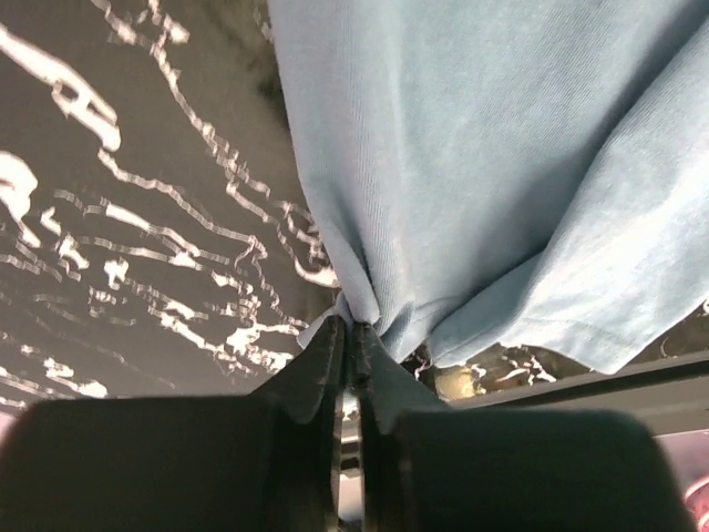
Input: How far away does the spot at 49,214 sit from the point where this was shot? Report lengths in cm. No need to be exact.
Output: 17
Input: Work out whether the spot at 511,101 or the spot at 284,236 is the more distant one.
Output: spot at 284,236
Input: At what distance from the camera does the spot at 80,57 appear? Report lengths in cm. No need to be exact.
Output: 12
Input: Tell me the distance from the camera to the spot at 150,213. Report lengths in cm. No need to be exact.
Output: 17
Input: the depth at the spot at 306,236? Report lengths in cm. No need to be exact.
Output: 18
